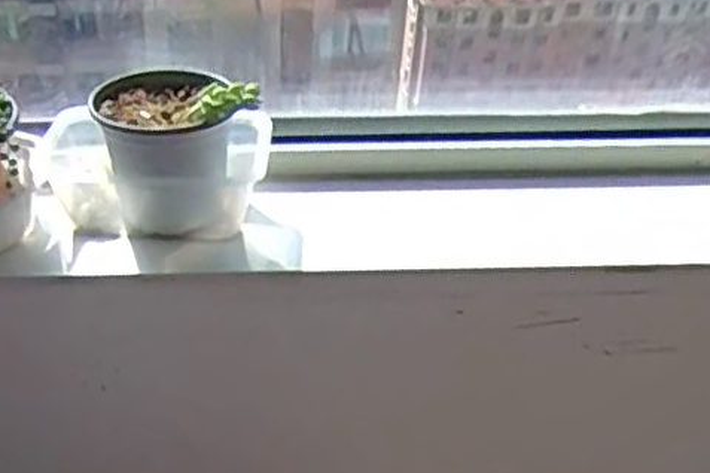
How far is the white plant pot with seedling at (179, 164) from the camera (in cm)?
63.8
